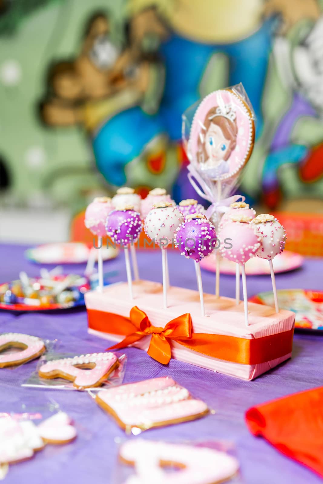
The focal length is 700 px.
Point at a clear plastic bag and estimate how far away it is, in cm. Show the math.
Location: (218, 145)
Opposite edges: (215, 227), (224, 89)
Size in the image = sqrt((224 - 215)^2 + (227 - 89)^2) = 138 px
Actual size: about 15.9 cm
Distance = focal length * actual size / size in the image = 700 * 15.9 / 138 = 80.7 cm
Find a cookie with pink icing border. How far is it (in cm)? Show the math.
Location: (150, 403)
Opposite edges: (96, 401), (206, 405)
Size in the image = sqrt((206 - 96)^2 + (405 - 401)^2) = 110 px
Actual size: about 10.3 cm
Distance = focal length * actual size / size in the image = 700 * 10.3 / 110 = 65.5 cm
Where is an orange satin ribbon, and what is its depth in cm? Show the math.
Location: (189, 339)
Opposite edges: (89, 323), (289, 352)
Size in the image = sqrt((289 - 89)^2 + (352 - 323)^2) = 202 px
Actual size: about 21.7 cm
Distance = focal length * actual size / size in the image = 700 * 21.7 / 202 = 75.2 cm
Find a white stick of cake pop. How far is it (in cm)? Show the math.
Location: (240, 247)
Opposite edges: (237, 214), (247, 325)
Size in the image = sqrt((247 - 237)^2 + (325 - 214)^2) = 111 px
Actual size: about 11.2 cm
Distance = focal length * actual size / size in the image = 700 * 11.2 / 111 = 70.6 cm
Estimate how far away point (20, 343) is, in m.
0.798
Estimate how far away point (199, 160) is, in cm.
83.4
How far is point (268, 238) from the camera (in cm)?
70.8
